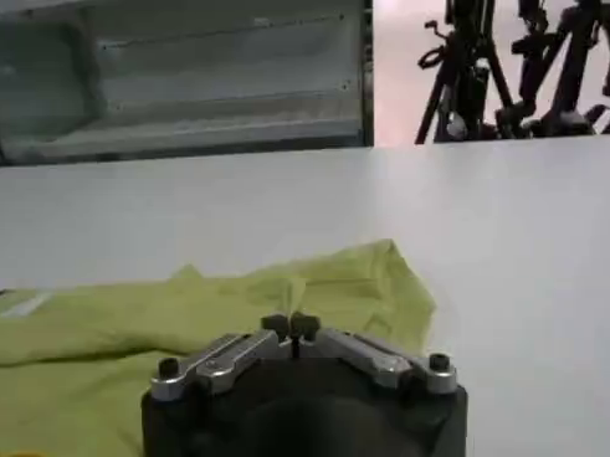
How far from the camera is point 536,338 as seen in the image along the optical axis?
0.23m

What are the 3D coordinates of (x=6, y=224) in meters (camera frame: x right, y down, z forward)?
(-0.343, -0.005, 0.450)

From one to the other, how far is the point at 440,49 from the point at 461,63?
241mm

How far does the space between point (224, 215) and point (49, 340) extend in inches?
7.97

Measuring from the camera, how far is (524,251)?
30.9 centimetres

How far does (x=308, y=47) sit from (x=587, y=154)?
96.0 cm

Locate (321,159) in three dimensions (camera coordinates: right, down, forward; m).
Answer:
(0.020, -0.089, 0.540)

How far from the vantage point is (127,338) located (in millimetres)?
243

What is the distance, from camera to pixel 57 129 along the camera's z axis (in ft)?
3.97

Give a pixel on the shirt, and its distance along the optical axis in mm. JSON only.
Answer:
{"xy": [101, 348], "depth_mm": 241}

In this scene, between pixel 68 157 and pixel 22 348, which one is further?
pixel 68 157

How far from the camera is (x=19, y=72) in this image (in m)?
1.08

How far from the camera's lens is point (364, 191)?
1.423 feet

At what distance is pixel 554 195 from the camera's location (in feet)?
1.27

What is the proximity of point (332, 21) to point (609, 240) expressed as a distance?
3.622ft

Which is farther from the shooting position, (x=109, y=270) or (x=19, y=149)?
(x=19, y=149)

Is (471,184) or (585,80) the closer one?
(471,184)

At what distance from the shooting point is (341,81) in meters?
1.29
